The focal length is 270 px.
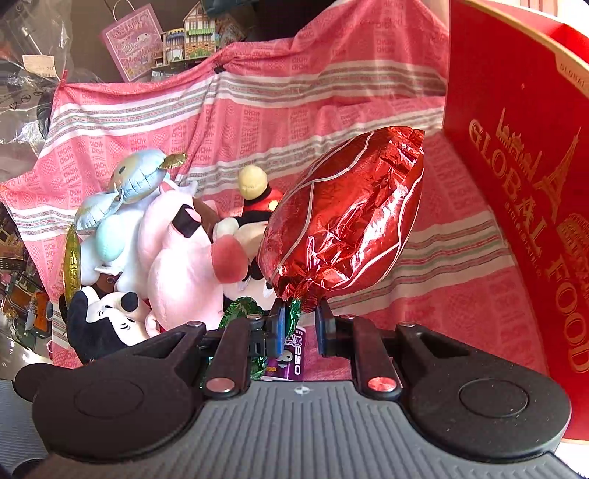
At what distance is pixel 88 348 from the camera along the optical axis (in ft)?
0.528

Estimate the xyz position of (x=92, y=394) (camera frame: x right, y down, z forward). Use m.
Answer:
(-0.047, 0.036, 0.040)

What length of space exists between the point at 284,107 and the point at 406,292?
49.5cm

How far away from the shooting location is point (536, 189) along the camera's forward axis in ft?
0.651

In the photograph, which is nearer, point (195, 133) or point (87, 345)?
point (87, 345)

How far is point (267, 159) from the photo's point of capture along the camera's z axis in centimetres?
48.0

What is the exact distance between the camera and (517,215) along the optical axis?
0.797 ft

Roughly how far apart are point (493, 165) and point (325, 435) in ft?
1.153

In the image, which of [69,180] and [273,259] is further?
[69,180]

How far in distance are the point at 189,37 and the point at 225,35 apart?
0.488ft

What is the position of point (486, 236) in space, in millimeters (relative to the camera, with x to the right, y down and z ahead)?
(226, 0, 285)

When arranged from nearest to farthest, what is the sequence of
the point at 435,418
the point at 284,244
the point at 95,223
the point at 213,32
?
the point at 435,418 < the point at 284,244 < the point at 95,223 < the point at 213,32

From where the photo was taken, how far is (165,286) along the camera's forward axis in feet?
0.693

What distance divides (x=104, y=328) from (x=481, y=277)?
384mm

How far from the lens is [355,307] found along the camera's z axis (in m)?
0.296

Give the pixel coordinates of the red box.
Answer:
(515,177)

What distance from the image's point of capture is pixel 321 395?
5.3 centimetres

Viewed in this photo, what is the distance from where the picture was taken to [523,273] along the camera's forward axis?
9.49 inches
